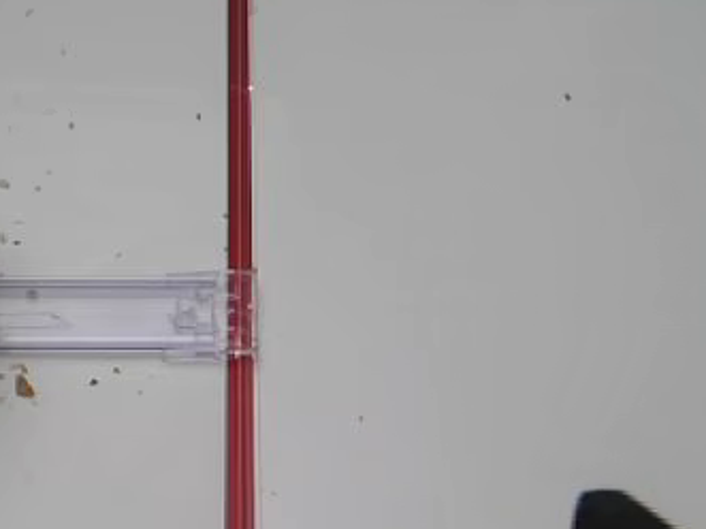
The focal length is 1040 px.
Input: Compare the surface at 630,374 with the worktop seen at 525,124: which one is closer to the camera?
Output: Between the worktop seen at 525,124 and the surface at 630,374, the nearer to the camera turns out to be the surface at 630,374.
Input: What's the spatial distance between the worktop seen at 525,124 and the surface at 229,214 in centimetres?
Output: The actual distance between the worktop seen at 525,124 and the surface at 229,214 is close to 13.0 centimeters.
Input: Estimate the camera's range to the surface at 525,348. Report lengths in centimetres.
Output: The surface at 525,348 has a depth from the camera of 38.0 centimeters.
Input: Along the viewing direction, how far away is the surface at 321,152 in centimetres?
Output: Along the camera's viewing axis, the surface at 321,152 is 42.8 centimeters out.
